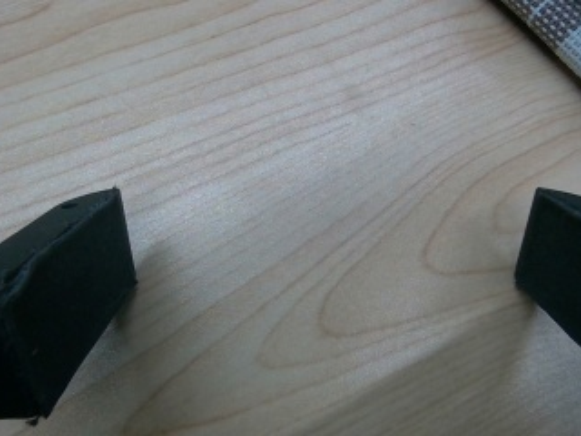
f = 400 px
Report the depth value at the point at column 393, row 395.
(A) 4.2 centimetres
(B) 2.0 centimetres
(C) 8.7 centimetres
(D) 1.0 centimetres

(C)

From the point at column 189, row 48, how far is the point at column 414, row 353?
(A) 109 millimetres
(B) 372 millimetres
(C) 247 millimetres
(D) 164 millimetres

(A)

